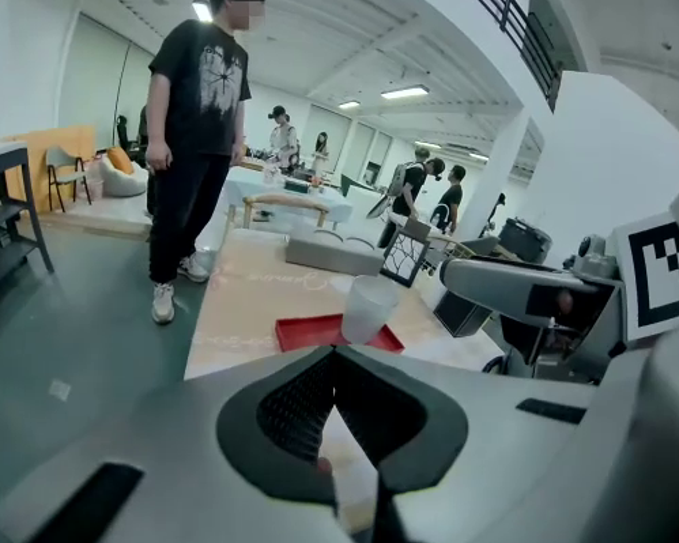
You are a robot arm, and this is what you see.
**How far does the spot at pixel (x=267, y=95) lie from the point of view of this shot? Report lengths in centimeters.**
It's 381.6 centimeters away.

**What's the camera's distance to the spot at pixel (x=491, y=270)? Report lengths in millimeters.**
Roughly 112 millimeters from the viewpoint.

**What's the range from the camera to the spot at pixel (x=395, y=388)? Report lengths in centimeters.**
Roughly 7.1 centimeters from the viewpoint.

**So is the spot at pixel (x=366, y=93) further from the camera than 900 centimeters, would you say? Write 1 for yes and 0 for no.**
0

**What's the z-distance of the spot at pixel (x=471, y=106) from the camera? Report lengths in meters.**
2.442 meters from the camera.

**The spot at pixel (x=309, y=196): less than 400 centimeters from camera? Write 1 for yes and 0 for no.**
1

